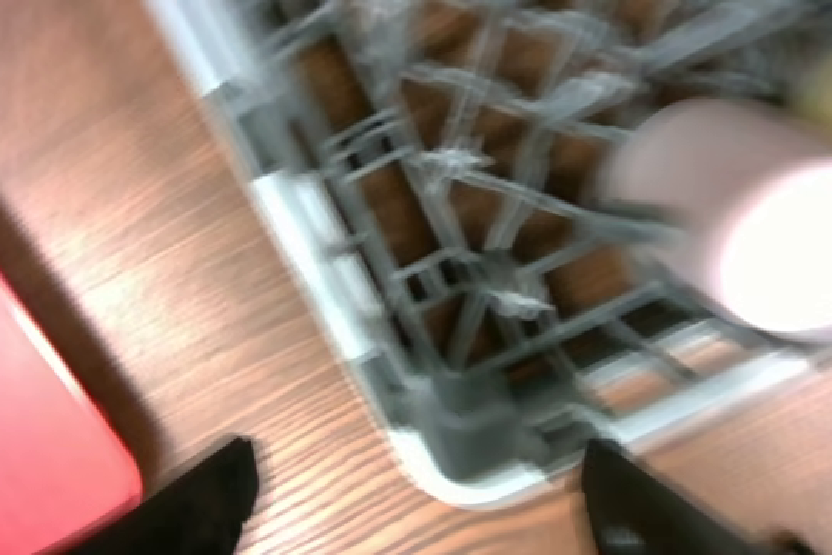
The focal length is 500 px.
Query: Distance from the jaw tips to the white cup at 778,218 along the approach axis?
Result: 6.4 cm.
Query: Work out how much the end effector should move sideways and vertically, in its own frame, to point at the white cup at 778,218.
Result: Right by 10.2 cm, up by 2.8 cm.
